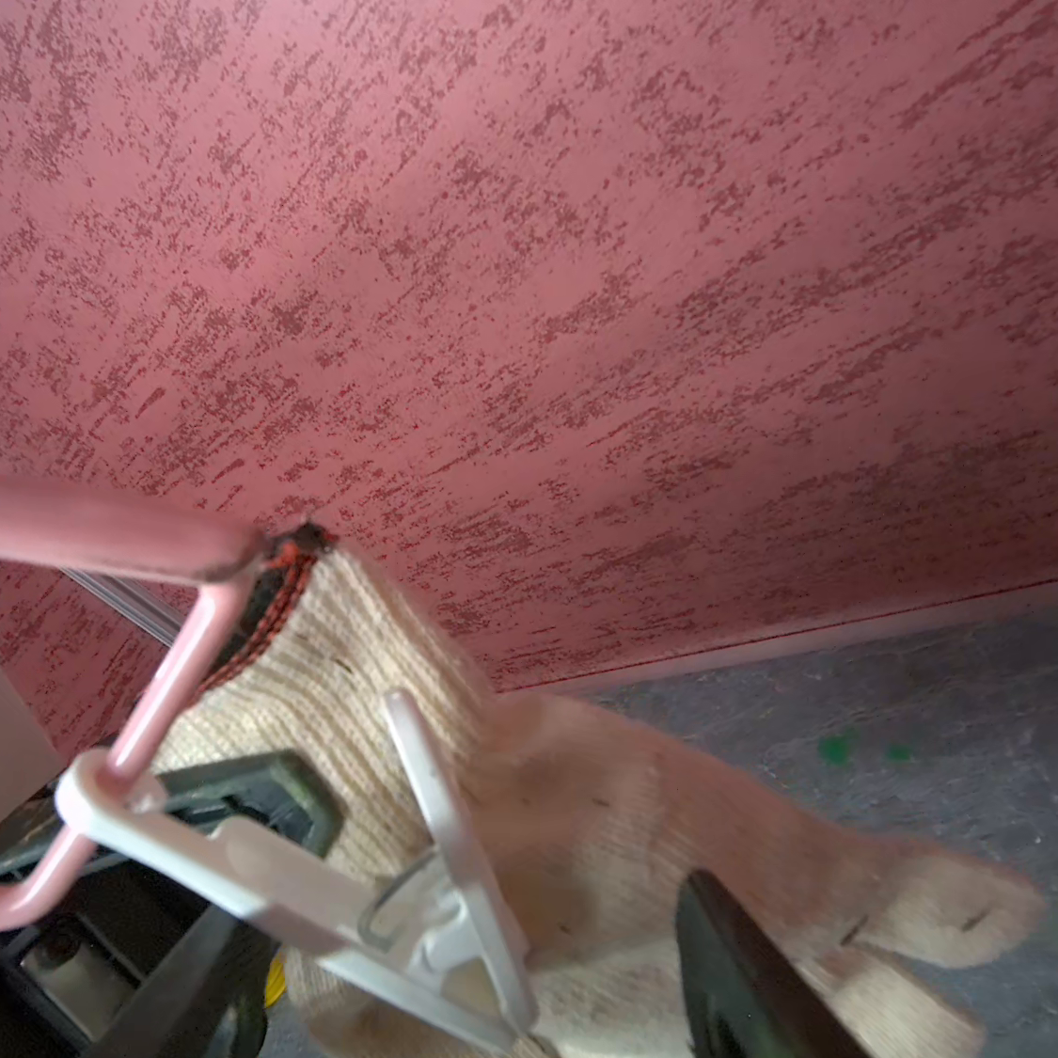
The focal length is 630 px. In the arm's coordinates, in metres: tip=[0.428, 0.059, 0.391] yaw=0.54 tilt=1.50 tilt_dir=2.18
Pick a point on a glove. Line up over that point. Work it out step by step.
Glove: pixel (608, 809)
Going straight down, the gripper lands at: (473, 912)
Offset right in the picture ~ 0.018 m
Offset up in the picture ~ 0.017 m
Picture right, in the arm's axes = (cos(yaw), sin(yaw)) = (cos(0.54), sin(0.54)) = (0.858, 0.514)
Picture up, in the arm's axes = (-sin(yaw), cos(yaw)) = (-0.514, 0.858)
Move = offset right * picture right + offset up * picture up = 0.018 * (0.858, 0.514) + 0.017 * (-0.514, 0.858) = (0.007, 0.024) m
Goal = tip + move = (0.428, 0.059) + (0.007, 0.024) = (0.435, 0.083) m
Length of the move = sqrt(0.007**2 + 0.024**2) = 0.025 m
Already lined up (within 0.02 m)? 0.025 >= 0.02, so no
